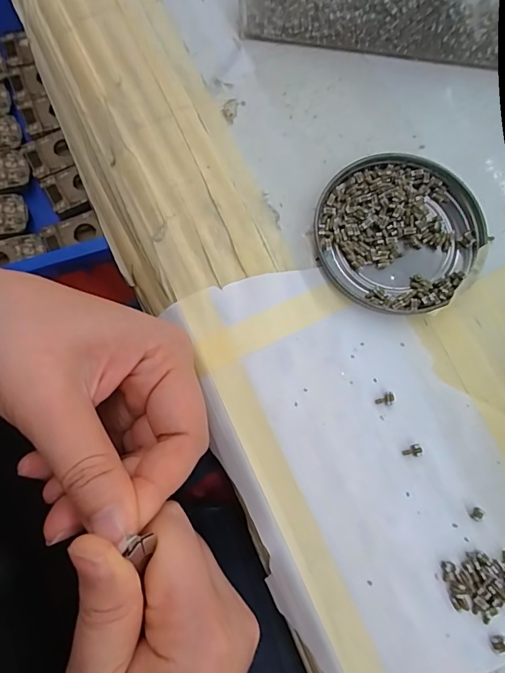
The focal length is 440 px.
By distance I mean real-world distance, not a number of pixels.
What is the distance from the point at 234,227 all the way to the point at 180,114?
6.6 centimetres

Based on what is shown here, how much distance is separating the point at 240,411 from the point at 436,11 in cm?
21.4

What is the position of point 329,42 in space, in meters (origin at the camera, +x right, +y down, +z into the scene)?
(0.041, -0.158, 0.237)

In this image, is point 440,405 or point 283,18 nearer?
point 440,405

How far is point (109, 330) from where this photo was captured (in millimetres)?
165

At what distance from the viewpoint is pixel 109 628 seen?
0.136 m

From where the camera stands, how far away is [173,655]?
13.8cm

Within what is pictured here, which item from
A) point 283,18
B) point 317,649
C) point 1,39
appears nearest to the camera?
point 317,649

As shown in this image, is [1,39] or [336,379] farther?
[1,39]

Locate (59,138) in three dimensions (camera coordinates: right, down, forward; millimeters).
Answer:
(-237, -244, 540)

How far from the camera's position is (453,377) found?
0.659 feet

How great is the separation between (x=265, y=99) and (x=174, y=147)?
0.059 metres

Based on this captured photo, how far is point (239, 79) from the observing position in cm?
23.6

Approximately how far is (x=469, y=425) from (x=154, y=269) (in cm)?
16.0

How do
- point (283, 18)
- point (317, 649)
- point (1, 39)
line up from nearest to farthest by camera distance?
point (317, 649)
point (283, 18)
point (1, 39)

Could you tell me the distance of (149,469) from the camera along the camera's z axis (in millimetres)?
155

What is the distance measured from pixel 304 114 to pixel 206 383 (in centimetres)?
15.0

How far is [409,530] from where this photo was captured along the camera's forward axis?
0.186 m

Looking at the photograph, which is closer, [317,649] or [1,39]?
[317,649]

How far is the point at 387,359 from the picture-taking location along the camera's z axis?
0.202 m

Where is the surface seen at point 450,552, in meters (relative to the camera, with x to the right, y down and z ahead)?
(0.083, 0.090, 0.183)

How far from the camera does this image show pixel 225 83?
0.772ft

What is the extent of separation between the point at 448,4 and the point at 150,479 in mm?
252
